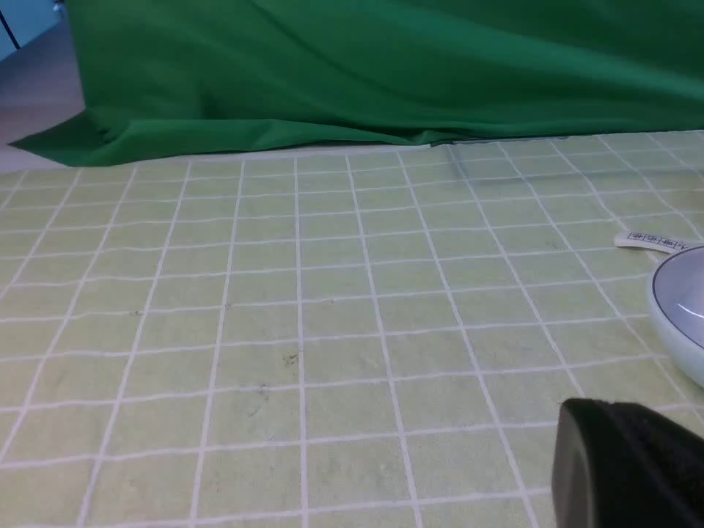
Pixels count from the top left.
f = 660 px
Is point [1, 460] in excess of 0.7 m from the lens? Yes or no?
No

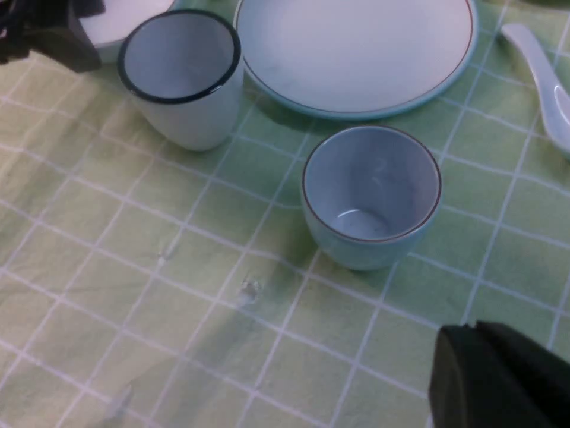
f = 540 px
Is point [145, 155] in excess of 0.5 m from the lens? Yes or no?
No

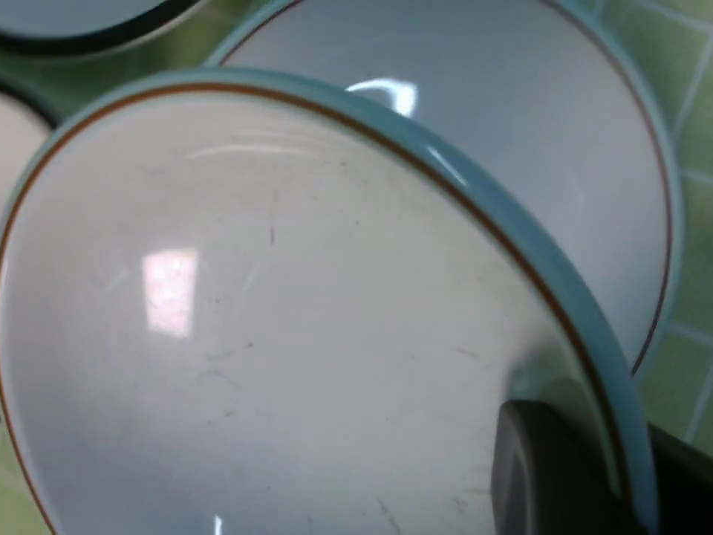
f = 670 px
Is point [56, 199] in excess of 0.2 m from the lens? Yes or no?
No

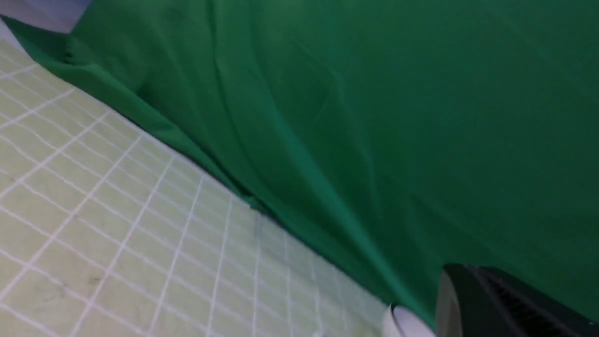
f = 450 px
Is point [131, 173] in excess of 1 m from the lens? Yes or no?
No

